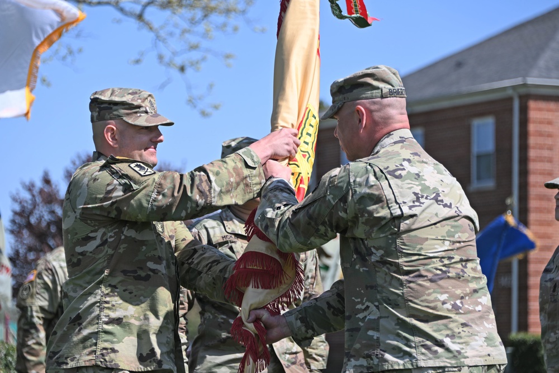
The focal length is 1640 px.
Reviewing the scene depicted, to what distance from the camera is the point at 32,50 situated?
16641 mm

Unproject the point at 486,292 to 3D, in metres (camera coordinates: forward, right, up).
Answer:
(7.60, 0.96, -0.49)

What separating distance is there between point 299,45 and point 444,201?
329 centimetres

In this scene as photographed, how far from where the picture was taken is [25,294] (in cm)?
1658

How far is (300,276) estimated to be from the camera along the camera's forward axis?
9.12m

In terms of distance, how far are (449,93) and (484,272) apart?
83.2 feet

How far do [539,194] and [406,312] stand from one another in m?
40.0

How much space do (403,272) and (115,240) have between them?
1917mm

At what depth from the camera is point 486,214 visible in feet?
160

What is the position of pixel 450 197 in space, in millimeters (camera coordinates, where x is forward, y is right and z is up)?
(7578, 788, -49)

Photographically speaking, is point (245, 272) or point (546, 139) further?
point (546, 139)

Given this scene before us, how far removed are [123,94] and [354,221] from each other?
2169 mm

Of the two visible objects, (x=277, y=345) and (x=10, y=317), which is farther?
(x=10, y=317)

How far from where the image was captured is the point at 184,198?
8.30 m

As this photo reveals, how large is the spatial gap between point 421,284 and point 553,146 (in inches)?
1604

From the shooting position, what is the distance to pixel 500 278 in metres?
47.1

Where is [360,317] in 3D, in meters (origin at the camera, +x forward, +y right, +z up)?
(7.41, 0.36, -0.59)

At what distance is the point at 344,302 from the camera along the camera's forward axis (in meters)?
8.28

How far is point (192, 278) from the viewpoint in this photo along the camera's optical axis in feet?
31.4

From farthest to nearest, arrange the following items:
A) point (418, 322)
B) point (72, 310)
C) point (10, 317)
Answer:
point (10, 317), point (72, 310), point (418, 322)

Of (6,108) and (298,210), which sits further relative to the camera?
(6,108)

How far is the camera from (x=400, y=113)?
8.05 meters

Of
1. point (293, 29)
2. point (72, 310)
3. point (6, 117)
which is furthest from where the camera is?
point (6, 117)
